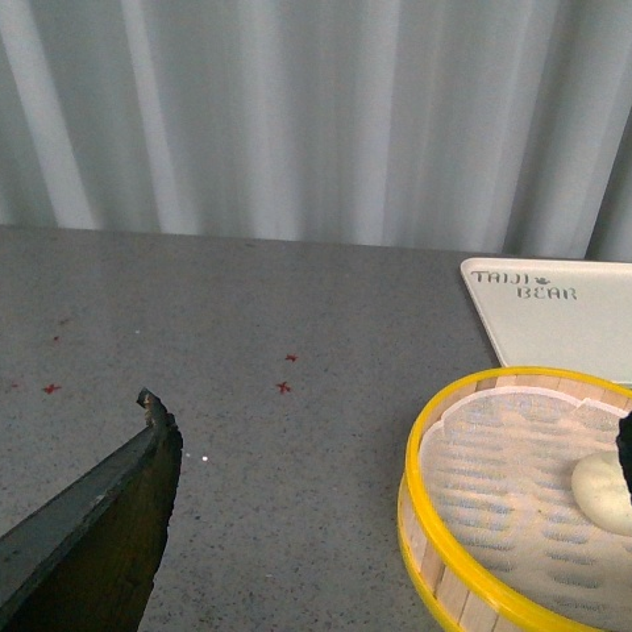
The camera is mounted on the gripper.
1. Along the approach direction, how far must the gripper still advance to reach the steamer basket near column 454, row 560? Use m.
0.099 m.
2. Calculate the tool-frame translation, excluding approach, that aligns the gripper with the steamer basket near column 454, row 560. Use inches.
1.9 in to the right, 7.0 in down.
